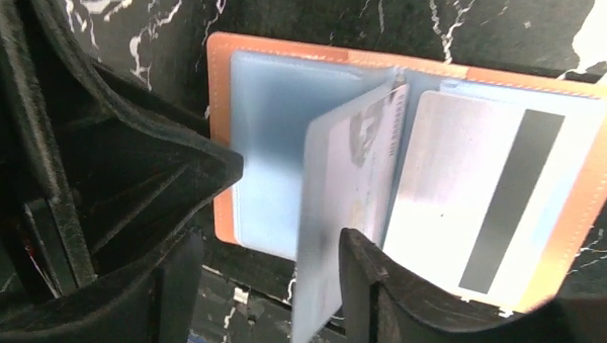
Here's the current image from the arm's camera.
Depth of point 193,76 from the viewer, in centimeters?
19.5

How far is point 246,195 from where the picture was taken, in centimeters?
20.6

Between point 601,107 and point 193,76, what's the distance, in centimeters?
15.6

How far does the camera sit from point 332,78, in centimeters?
16.4

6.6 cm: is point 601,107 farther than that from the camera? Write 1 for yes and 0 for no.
1

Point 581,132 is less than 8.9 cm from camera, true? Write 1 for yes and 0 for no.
0

